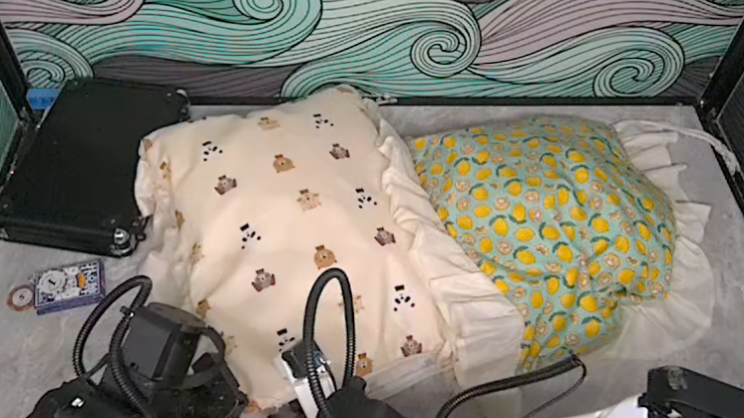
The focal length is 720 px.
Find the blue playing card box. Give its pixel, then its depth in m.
(71, 284), 0.989 m
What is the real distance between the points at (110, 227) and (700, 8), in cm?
96.3
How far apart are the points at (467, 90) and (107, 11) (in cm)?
61.1
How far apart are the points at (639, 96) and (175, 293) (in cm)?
86.0
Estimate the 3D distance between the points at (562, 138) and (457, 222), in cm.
20.5
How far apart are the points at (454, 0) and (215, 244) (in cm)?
53.6
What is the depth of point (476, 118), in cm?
122.7
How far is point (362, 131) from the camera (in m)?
1.076
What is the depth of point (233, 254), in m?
0.921
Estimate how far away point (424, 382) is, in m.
0.915
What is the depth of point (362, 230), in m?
0.938
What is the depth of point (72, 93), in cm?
117.5
